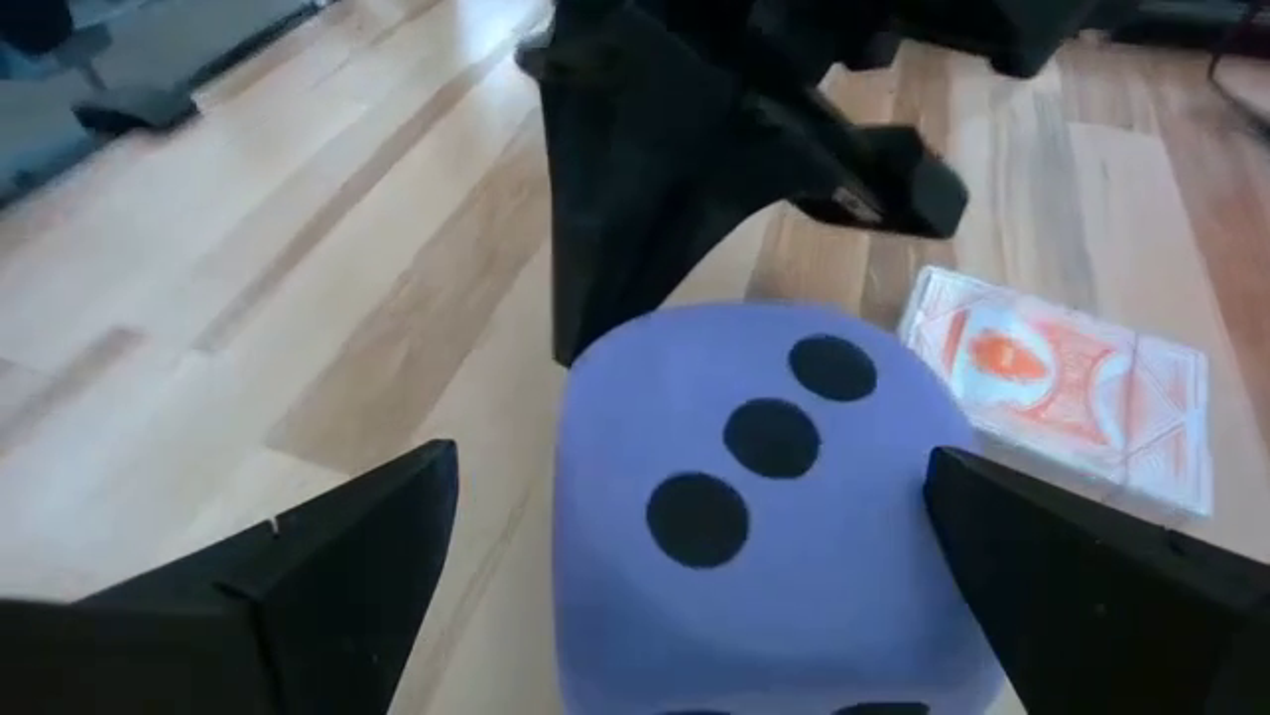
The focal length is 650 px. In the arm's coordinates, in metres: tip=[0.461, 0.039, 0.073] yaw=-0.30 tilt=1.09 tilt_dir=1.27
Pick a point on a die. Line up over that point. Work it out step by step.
Die: at (764, 519)
Spot straight below the gripper: (696, 479)
Error right in the picture ≈ 0.012 m
Error up in the picture ≈ -0.007 m
Picture right, in the arm's axes = (cos(yaw), sin(yaw)) = (cos(-0.30), sin(-0.30)) = (0.955, -0.296)
Picture up, in the arm's axes = (-sin(yaw), cos(yaw)) = (0.296, 0.955)
Move = error right × picture right + error up × picture up = 0.012 × (0.955, -0.296) + (-0.007) × (0.296, 0.955) = (0.009, -0.010) m
New position = tip + move = (0.461, 0.039) + (0.009, -0.010) = (0.470, 0.029) m
Distance to move = √(0.009² + (-0.010)²) = 0.013 m
Lined up to begin with (within 0.02 m)? 0.013 < 0.02, so yes
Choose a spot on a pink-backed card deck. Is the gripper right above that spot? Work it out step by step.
Pink-backed card deck: at (1062, 378)
Spot straight below the gripper: (696, 479)
Error right in the picture ≈ 0.124 m
Error up in the picture ≈ 0.072 m
Picture right, in the arm's axes = (cos(yaw), sin(yaw)) = (cos(-0.30), sin(-0.30)) = (0.955, -0.296)
Picture up, in the arm's axes = (-sin(yaw), cos(yaw)) = (0.296, 0.955)
Move = error right × picture right + error up × picture up = 0.124 × (0.955, -0.296) + 0.072 × (0.296, 0.955) = (0.140, 0.032) m
New position = tip + move = (0.461, 0.039) + (0.140, 0.032) = (0.601, 0.071) m
Distance to move = √(0.140² + 0.032²) = 0.144 m
Lined up (within 0.02 m)? 0.144 ≥ 0.02, so no
